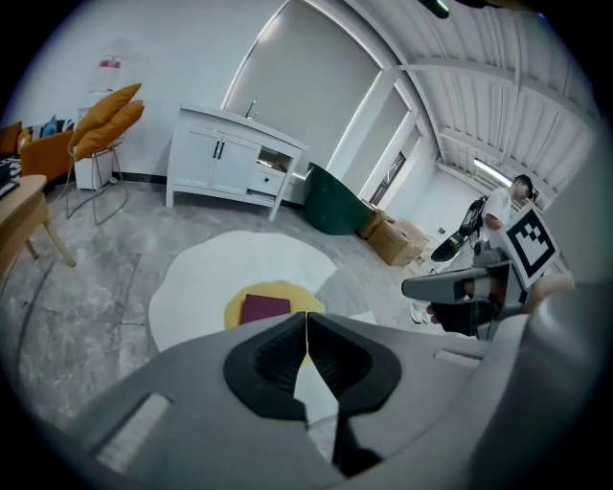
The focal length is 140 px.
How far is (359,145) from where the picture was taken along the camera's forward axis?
167.2 cm

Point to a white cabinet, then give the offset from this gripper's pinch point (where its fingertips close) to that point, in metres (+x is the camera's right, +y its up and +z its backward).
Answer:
(225, 163), offset (-0.574, 0.635, -0.748)

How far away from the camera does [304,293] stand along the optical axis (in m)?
0.589

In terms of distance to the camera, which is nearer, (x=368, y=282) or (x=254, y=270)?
(x=254, y=270)

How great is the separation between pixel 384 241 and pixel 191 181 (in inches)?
89.26

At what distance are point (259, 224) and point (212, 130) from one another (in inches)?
31.25

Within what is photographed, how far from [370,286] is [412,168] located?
2781mm

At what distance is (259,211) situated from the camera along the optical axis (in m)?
1.406

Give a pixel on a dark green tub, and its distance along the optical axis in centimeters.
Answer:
[330,203], 142.1 centimeters

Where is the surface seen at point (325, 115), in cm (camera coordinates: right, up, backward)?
(21.6, 151.8, -133.7)

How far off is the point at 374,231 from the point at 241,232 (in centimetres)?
196.2

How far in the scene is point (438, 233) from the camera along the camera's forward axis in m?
2.905

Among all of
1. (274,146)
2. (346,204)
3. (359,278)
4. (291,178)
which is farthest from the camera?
(291,178)

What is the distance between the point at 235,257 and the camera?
1.834 ft

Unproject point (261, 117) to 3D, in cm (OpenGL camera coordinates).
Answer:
(-43.9, 127.4, -111.9)

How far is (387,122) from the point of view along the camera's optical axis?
1.638 m

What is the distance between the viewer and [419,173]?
2.576m

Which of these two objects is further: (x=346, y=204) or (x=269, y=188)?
(x=346, y=204)

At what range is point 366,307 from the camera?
62.1cm
